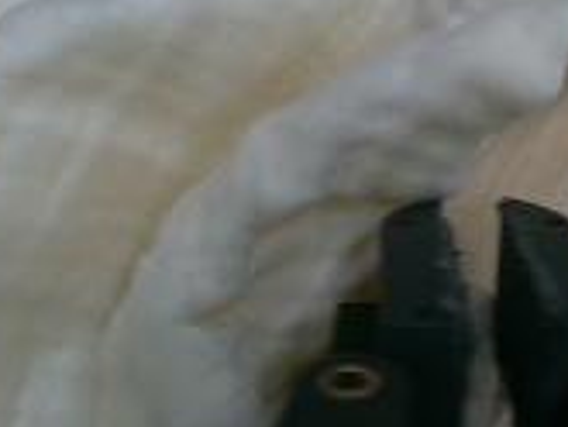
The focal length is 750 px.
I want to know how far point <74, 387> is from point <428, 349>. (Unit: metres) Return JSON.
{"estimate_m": 0.044}

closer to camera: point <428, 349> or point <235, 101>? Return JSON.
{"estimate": "point <428, 349>"}

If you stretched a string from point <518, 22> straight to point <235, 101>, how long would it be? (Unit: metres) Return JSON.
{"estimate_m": 0.035}

